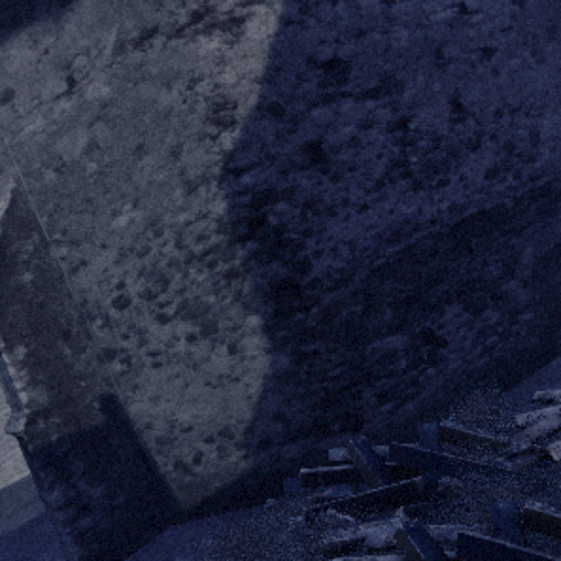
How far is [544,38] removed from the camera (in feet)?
30.1

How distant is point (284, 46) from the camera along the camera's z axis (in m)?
7.28

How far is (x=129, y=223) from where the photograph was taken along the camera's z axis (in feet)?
24.4

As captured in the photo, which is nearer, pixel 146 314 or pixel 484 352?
pixel 146 314

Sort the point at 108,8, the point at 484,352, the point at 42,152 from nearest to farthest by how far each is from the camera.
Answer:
the point at 108,8
the point at 42,152
the point at 484,352

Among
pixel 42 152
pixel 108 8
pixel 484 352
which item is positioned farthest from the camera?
pixel 484 352

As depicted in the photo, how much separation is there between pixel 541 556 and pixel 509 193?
5.52 m

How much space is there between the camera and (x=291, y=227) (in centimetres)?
714

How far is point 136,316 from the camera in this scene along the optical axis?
7.66 m

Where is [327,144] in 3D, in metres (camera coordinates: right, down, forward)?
(0.54, -1.62, 7.43)

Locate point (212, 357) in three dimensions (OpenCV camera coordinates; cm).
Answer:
(-88, 99, 754)

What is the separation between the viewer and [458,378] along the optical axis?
8.06 metres

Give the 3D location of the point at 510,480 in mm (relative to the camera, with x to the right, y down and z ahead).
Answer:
(2155, 1904, 5803)

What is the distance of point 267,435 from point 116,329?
2395 mm

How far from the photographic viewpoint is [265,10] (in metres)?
7.21

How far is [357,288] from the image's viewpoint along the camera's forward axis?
7.47 m

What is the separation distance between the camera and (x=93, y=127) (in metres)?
7.30

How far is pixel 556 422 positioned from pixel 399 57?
477 centimetres

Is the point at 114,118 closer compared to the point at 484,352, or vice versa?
the point at 114,118

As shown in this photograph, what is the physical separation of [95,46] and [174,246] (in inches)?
98.4

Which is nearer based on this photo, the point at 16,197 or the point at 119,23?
the point at 119,23

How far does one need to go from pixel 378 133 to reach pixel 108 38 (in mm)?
3431

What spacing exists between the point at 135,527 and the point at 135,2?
21.4 ft
